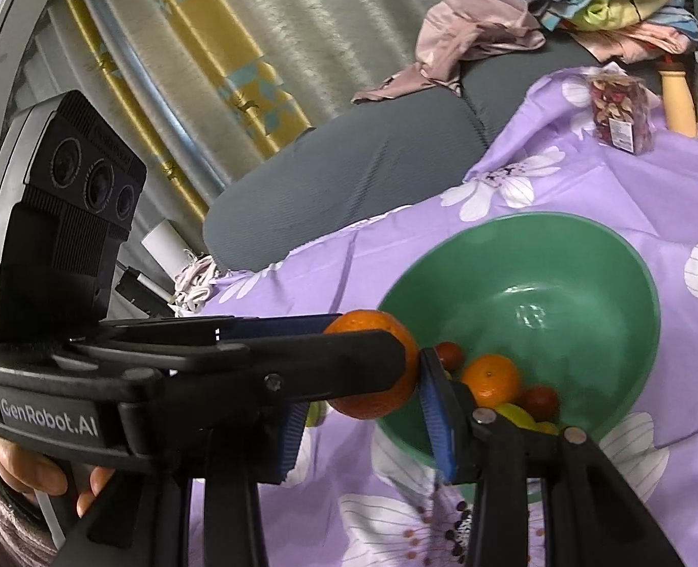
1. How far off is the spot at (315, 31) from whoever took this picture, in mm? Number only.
757
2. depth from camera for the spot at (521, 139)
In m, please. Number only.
0.417
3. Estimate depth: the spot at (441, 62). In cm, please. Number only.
43.9
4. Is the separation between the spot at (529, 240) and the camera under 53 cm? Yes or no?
yes
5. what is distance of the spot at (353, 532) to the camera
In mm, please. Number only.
151
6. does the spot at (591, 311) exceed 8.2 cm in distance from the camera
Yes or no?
yes
